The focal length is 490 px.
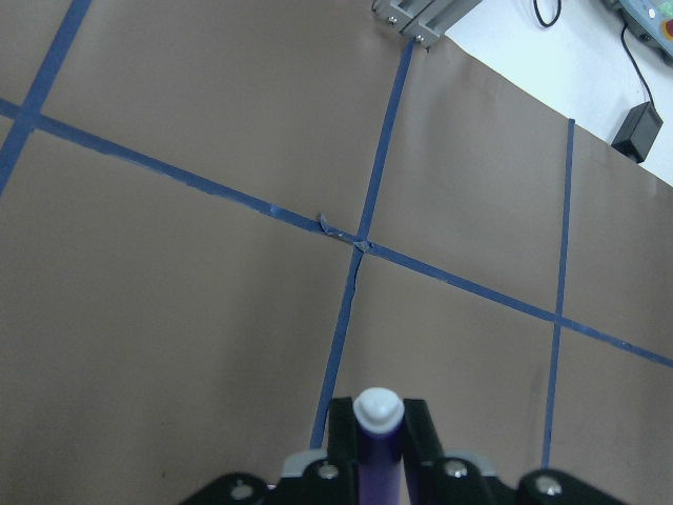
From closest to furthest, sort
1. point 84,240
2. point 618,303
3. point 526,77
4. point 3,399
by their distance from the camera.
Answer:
1. point 3,399
2. point 84,240
3. point 618,303
4. point 526,77

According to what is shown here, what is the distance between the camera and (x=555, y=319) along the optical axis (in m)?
0.503

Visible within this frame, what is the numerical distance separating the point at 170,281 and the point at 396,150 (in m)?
0.227

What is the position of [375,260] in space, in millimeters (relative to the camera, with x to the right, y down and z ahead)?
(31, 5, 409)

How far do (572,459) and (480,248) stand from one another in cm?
22.9

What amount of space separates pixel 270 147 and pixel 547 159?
32.5 centimetres

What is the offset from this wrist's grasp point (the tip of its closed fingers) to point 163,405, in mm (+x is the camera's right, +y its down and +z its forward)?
(-125, 39, 152)

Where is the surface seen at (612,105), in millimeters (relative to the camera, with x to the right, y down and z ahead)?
(403, -219, 718)

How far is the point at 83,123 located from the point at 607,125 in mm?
682

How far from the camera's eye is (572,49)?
693mm

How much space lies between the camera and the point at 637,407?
0.543 metres

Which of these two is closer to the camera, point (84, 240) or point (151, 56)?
point (84, 240)

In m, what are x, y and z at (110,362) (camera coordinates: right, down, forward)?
(-0.141, 0.067, 0.301)

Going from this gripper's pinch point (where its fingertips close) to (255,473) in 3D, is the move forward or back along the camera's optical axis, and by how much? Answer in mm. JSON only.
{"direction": "forward", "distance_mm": 172}

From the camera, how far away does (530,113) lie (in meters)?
0.536

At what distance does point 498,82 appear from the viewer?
0.519 m

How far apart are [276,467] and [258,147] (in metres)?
0.233

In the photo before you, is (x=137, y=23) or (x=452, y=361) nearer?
(x=137, y=23)

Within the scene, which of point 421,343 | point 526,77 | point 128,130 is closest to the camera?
point 128,130

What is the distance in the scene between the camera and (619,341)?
54.8cm

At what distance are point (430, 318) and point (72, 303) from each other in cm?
27.6

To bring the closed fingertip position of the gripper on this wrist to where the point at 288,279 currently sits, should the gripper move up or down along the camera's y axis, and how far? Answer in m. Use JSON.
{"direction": "up", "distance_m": 0.039}

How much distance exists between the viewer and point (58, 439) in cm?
28.2

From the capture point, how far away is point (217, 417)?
0.326 m

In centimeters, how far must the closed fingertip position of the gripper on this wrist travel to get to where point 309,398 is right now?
20.8

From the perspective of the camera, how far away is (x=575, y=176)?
1.826ft

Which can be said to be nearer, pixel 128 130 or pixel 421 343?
pixel 128 130
